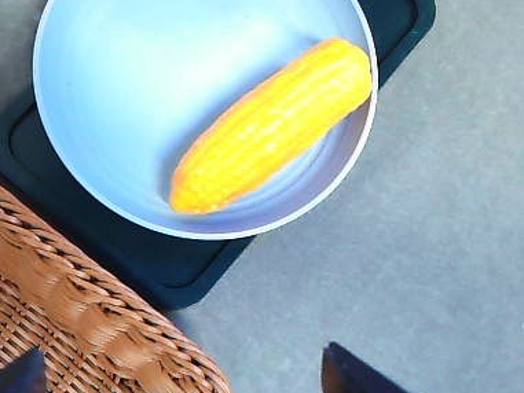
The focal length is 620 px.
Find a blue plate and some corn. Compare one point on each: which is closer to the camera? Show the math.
Blue plate: pixel (180, 10), depth: about 40.4 cm
Corn: pixel (293, 109), depth: about 34.7 cm
Comparison: 34.7 < 40.4
Closer: corn
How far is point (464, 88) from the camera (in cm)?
40.8
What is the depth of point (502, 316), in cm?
38.2
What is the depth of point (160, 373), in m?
0.324
